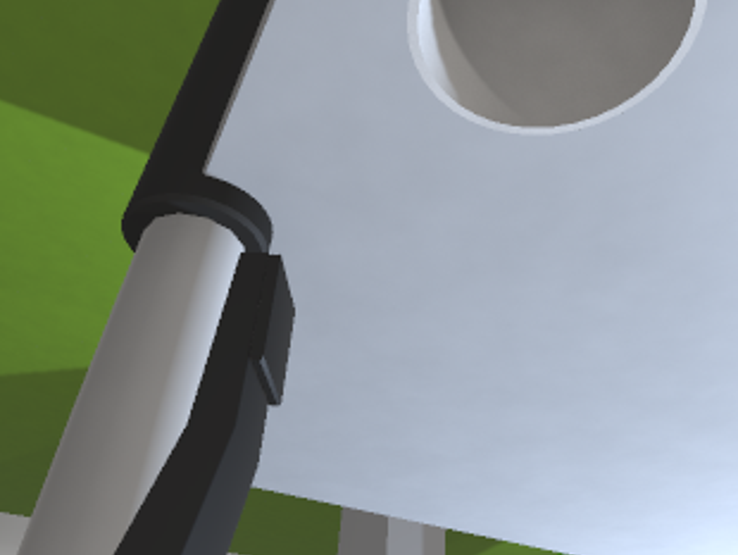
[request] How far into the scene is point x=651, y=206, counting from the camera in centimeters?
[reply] 36 cm
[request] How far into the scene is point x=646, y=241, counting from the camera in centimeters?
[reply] 39 cm
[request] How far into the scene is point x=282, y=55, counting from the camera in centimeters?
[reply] 30 cm
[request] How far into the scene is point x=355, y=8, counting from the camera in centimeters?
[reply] 27 cm
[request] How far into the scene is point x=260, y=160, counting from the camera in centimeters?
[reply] 36 cm
